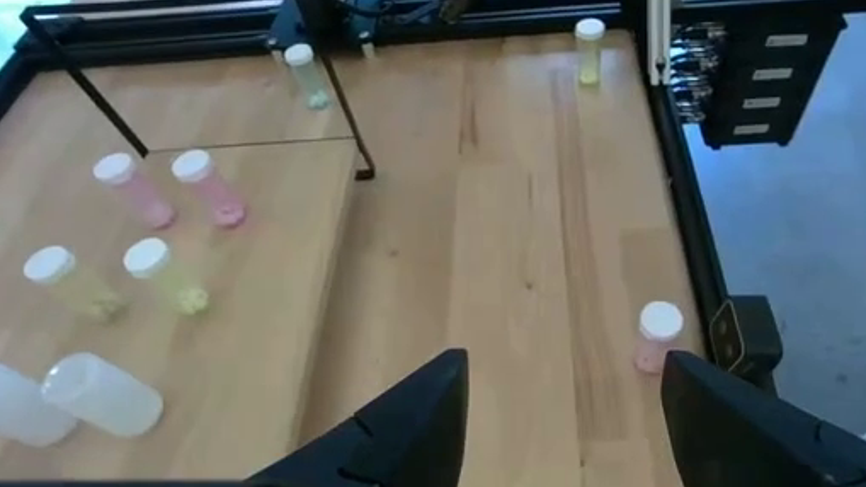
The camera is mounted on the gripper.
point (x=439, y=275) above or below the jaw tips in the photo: above
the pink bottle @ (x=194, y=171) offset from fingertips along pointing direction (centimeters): 30.0
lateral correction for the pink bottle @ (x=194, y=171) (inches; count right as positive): -9.5
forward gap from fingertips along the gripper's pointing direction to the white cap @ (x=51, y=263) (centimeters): 23.9
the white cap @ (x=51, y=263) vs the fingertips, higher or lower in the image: higher
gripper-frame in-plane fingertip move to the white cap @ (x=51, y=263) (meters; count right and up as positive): (-0.311, -0.050)
